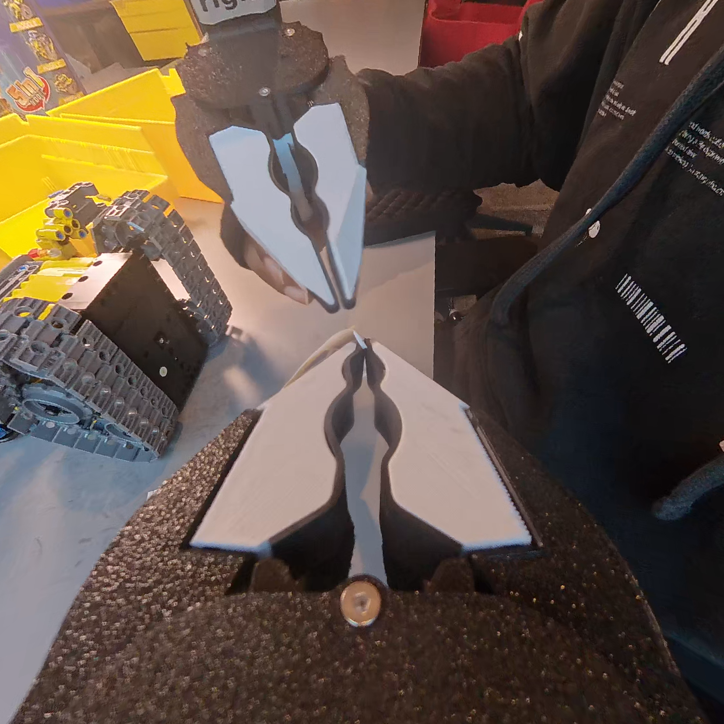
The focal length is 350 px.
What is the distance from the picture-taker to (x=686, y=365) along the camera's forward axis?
137 mm

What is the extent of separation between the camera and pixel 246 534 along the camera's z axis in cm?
6.4

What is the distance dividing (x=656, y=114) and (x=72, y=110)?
0.722 meters

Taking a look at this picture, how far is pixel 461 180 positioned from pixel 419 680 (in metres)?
0.404

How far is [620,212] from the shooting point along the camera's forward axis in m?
0.180

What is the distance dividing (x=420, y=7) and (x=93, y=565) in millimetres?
1402

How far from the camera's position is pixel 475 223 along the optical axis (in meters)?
1.495

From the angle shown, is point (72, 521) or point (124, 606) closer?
point (124, 606)

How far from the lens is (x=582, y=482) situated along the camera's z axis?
0.497 ft

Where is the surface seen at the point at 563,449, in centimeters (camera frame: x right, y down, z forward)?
(9.4, 4.2, 16.0)

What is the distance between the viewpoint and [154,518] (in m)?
0.068

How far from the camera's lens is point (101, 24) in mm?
837

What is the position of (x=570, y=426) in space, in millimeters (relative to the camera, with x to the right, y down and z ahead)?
(99, 31, 163)

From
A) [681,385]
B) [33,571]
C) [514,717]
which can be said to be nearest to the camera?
[514,717]

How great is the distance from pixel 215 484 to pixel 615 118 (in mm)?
272

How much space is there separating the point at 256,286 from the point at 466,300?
0.850 feet

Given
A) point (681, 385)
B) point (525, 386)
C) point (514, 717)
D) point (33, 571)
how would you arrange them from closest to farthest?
point (514, 717) < point (681, 385) < point (525, 386) < point (33, 571)

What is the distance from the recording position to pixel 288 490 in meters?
0.073

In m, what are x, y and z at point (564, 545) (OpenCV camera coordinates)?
(0.037, 0.034, 0.061)

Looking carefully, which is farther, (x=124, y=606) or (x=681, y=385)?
(x=681, y=385)

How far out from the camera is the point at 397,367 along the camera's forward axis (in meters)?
0.115

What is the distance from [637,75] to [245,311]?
0.331 meters
